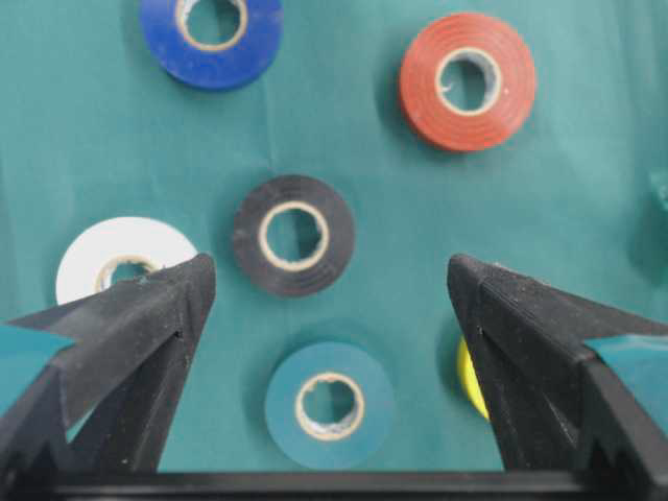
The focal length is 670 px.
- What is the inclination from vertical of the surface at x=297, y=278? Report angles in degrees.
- 89 deg
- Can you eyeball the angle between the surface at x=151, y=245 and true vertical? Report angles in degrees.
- 86 deg
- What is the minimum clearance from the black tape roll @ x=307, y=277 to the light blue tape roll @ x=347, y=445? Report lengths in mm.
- 28 millimeters
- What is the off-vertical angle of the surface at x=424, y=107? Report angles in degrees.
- 89 deg
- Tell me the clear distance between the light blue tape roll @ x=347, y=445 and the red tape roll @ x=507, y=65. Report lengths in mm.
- 120 millimeters
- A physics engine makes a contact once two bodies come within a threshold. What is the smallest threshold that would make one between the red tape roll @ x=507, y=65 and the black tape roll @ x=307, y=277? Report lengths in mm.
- 56 millimeters
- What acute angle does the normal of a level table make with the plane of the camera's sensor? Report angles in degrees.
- 85 deg
